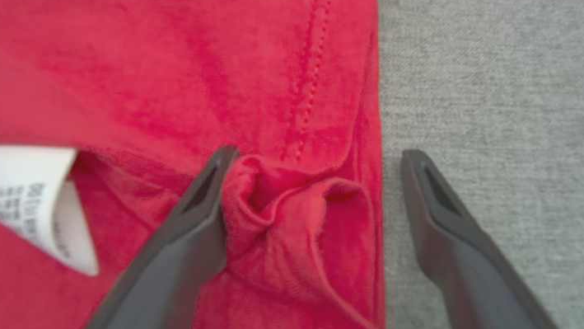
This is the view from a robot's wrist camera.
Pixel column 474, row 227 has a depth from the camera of 8.0 cm.
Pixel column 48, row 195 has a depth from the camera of 8.1 cm.
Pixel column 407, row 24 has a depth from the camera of 12.1 cm.
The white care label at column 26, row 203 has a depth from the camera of 8.1 cm.
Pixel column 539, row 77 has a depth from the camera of 11.3 cm.
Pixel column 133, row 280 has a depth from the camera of 7.1 cm.
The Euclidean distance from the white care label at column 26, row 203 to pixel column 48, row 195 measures 0.4 cm.
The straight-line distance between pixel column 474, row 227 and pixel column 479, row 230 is 0.1 cm.
